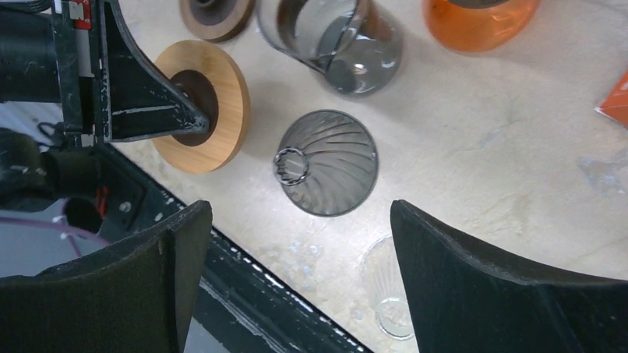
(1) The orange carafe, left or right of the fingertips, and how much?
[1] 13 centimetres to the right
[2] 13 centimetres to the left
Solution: [1]
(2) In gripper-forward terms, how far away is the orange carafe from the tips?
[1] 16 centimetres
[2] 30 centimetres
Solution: [1]
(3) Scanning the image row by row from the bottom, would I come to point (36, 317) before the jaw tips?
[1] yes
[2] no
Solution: [1]
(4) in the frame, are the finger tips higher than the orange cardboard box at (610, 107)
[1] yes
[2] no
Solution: [2]
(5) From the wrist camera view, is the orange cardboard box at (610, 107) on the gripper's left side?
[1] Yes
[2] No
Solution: [2]
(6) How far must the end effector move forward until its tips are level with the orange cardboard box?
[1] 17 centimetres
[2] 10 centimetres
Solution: [2]
